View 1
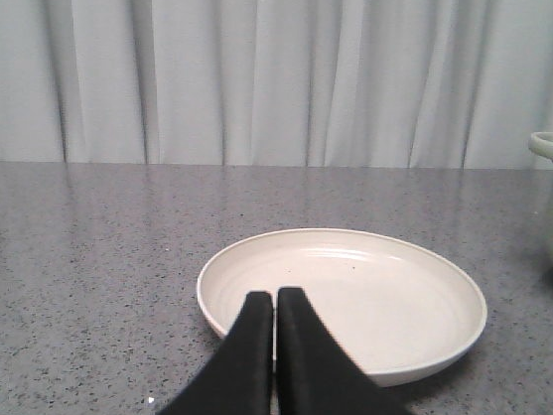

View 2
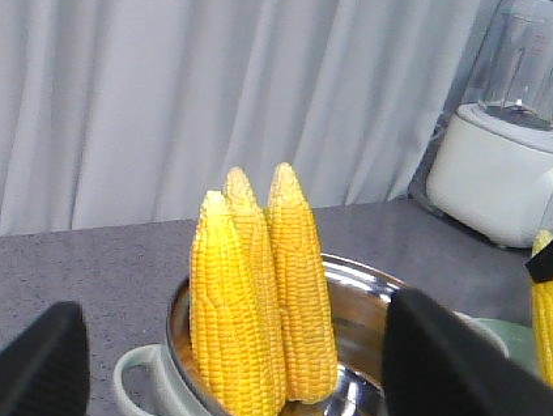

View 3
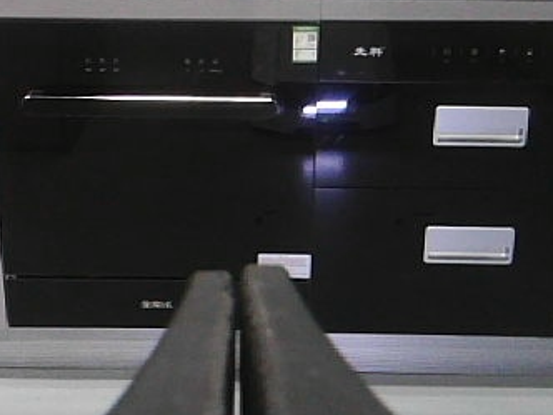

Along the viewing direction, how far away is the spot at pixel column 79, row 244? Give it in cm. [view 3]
157 centimetres

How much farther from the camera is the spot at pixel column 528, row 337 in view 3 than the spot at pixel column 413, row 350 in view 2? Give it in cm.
156 centimetres

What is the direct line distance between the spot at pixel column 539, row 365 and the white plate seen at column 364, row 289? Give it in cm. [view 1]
12 centimetres

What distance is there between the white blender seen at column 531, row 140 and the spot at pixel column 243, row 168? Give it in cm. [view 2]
40 centimetres

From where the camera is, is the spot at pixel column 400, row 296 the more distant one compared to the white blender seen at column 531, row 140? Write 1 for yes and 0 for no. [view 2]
0

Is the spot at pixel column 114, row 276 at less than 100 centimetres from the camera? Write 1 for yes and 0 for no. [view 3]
0

